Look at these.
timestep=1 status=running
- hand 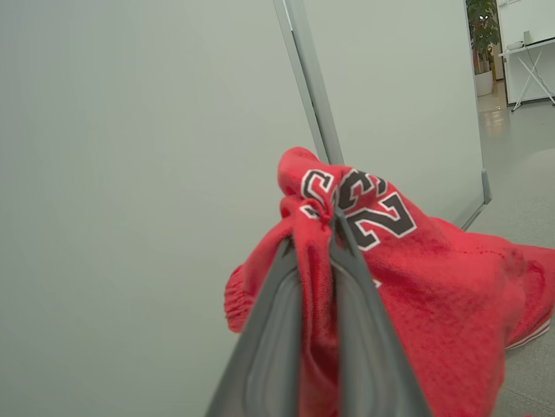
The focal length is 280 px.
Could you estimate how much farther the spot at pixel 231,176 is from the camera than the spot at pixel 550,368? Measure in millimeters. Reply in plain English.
Close to 220 millimetres.
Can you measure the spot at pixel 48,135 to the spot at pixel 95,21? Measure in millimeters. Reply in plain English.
My estimate is 169 millimetres.
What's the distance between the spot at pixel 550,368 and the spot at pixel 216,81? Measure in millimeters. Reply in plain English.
I'd say 680 millimetres.
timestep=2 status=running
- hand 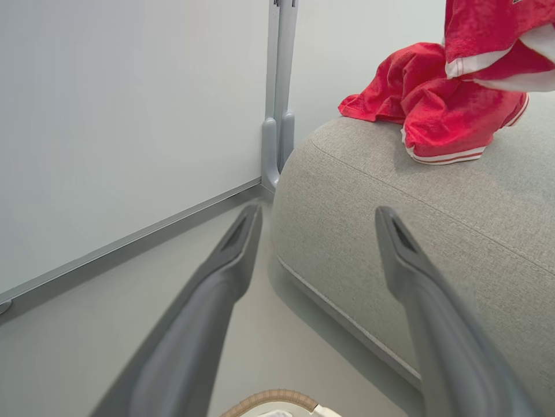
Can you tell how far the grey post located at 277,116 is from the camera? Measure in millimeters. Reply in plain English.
The camera is 695 millimetres from the grey post located at 277,116.
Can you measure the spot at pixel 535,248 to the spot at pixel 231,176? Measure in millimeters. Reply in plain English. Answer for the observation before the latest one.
Estimated: 543 millimetres.
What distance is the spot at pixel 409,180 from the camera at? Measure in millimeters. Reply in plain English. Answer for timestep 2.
Looks like 313 millimetres.
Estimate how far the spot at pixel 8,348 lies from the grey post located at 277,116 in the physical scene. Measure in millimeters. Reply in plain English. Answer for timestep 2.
Roughly 657 millimetres in a straight line.
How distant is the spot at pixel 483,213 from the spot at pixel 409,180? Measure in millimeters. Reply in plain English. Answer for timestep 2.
My estimate is 84 millimetres.
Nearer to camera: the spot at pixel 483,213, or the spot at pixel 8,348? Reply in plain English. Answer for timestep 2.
The spot at pixel 483,213 is nearer the lens.
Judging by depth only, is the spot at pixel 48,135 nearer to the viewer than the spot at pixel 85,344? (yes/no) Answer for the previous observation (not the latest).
yes
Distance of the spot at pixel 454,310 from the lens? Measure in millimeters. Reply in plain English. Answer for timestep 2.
It's about 63 millimetres away.
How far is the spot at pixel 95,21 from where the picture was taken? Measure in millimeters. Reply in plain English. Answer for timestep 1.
I'd say 395 millimetres.
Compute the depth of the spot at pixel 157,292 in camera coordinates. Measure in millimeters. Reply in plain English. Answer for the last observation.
562 millimetres.
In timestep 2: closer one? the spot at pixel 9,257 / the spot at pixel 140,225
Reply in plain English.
The spot at pixel 9,257 is nearer the lens.
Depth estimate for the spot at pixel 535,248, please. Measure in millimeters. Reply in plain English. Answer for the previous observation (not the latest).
Roughly 407 millimetres.
